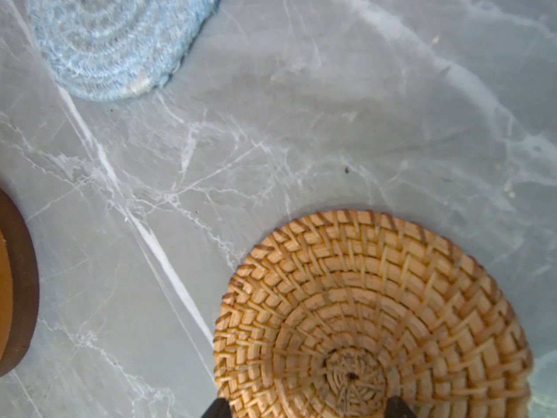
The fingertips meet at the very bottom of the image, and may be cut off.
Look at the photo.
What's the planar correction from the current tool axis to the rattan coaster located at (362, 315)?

Right 0.8 in and up 0.9 in

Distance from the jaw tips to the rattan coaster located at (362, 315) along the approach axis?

~0.7 in

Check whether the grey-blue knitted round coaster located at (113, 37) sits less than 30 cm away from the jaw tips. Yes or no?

Yes

